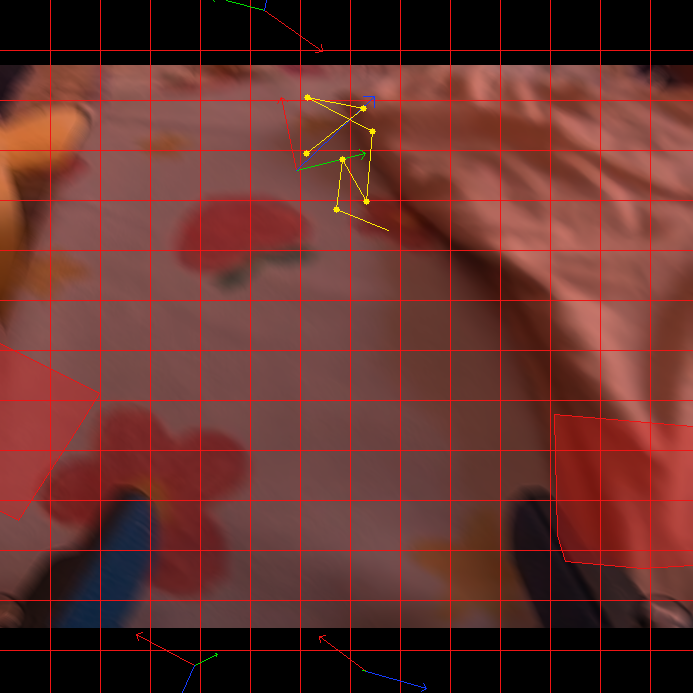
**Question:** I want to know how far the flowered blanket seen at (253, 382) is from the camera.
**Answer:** 15.3 centimetres

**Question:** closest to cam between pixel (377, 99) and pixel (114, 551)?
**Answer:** pixel (114, 551)

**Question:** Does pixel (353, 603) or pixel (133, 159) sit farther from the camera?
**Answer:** pixel (133, 159)

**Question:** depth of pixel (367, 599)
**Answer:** 11.6 centimetres

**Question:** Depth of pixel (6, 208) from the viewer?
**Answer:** 40.2 centimetres

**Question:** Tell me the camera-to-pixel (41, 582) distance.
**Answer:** 8.0 centimetres

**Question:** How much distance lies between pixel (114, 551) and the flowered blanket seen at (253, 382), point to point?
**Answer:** 6.8 centimetres

